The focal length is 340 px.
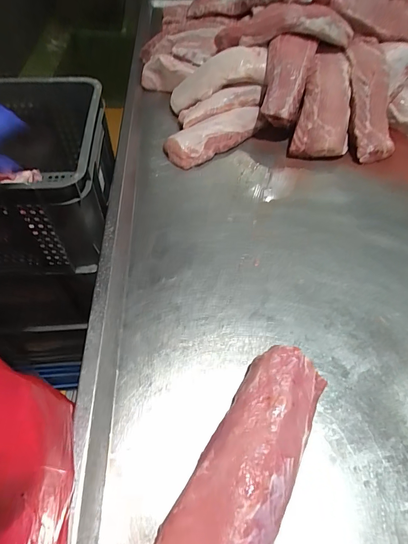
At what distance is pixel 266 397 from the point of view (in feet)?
1.552

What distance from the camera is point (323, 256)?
0.705 metres

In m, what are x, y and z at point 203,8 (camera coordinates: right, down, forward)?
(-0.002, -0.834, 1.092)

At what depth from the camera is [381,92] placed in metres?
0.932

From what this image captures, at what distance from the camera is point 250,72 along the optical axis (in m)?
0.945

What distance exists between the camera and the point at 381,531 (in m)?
0.432

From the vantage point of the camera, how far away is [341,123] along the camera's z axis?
914mm

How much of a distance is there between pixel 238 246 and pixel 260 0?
874 mm

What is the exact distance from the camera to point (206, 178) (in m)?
0.840

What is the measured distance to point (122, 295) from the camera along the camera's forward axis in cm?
63.0

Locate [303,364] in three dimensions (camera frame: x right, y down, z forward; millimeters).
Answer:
(148, 138, 514)

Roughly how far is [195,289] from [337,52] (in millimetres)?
912

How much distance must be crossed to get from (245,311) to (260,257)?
13.4cm

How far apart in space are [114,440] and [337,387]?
34.3 cm

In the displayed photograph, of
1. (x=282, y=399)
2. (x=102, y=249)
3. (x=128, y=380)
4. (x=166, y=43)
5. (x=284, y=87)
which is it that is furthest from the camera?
(x=166, y=43)

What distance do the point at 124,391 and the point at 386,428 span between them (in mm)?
391

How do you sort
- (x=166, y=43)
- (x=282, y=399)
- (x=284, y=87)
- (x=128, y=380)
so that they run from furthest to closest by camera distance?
(x=166, y=43), (x=284, y=87), (x=128, y=380), (x=282, y=399)

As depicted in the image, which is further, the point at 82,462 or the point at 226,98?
the point at 226,98

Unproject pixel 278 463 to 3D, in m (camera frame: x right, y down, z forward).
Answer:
(0.091, 0.234, 0.421)

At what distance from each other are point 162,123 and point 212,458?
2.931ft

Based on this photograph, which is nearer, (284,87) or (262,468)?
(262,468)

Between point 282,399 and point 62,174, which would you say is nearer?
point 282,399

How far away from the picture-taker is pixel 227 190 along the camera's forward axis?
0.827 m
